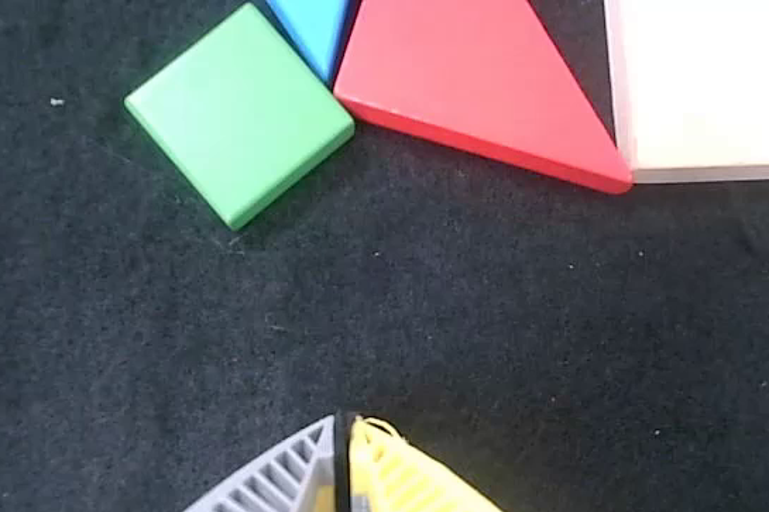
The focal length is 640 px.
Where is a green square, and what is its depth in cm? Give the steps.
Location: (241, 113)
Opposite edges: (186, 51), (296, 181)
Size in pixels = √((296 - 186)² + (181 - 51)²) = 170 px
Physical size ≈ 3.5 cm
Depth = focal length × physical size / size in pixels = 640 × 3.5 / 170 = 13.2 cm
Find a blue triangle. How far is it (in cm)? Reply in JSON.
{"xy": [313, 26], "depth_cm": 13.4}
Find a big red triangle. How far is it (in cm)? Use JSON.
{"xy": [483, 76], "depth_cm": 13.4}
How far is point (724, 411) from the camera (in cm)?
13.2
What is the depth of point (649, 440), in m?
0.132
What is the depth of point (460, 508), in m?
0.097
